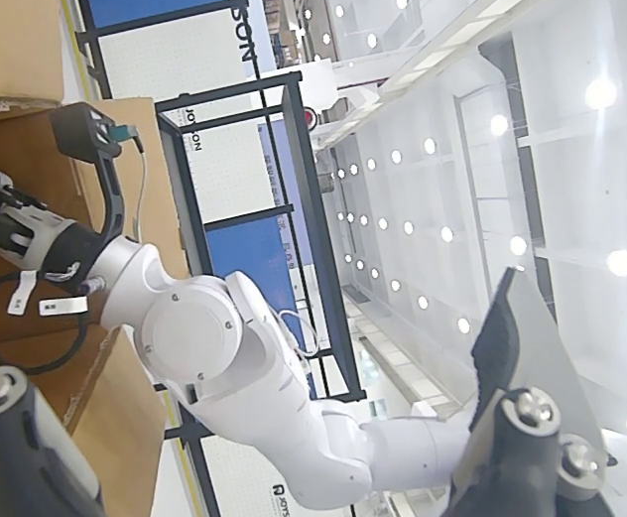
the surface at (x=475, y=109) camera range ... 547 cm
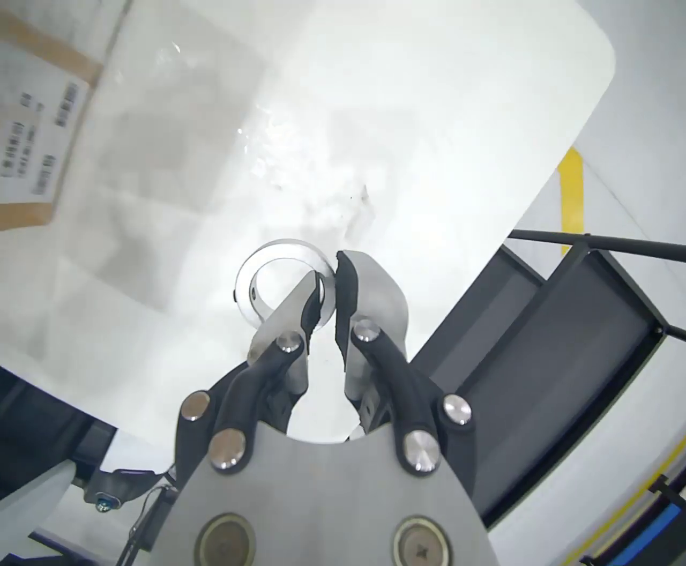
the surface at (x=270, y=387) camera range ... 8 cm
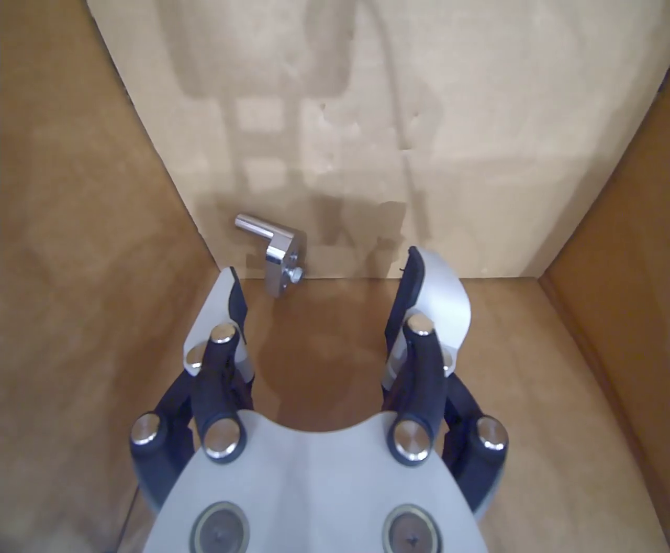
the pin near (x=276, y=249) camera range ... 13 cm
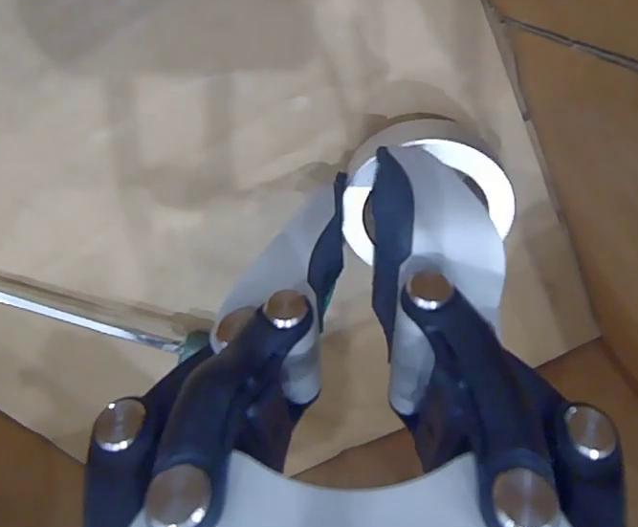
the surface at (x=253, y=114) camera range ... 13 cm
